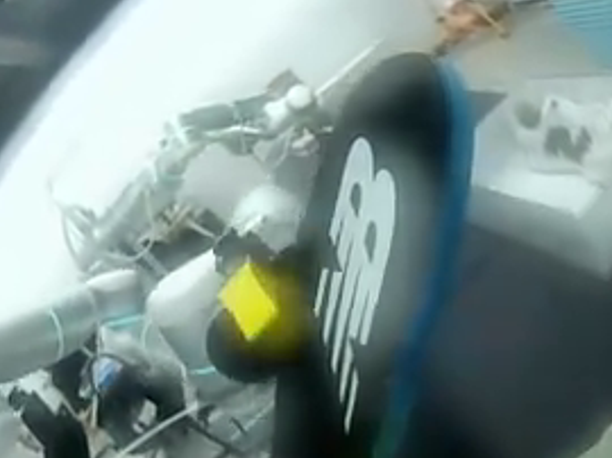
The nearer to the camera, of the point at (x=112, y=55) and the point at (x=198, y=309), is the point at (x=198, y=309).
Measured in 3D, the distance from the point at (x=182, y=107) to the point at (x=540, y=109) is 4.2 meters.
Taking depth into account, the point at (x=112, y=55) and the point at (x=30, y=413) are 3.3 meters apart.
